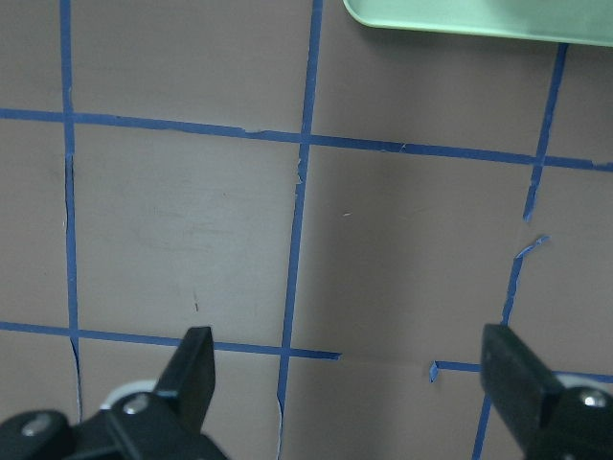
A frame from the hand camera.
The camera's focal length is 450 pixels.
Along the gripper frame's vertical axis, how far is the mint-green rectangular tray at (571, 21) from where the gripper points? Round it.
7 in up
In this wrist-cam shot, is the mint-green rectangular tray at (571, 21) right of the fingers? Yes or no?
yes
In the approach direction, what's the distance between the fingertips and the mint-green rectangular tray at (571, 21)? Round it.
12 in
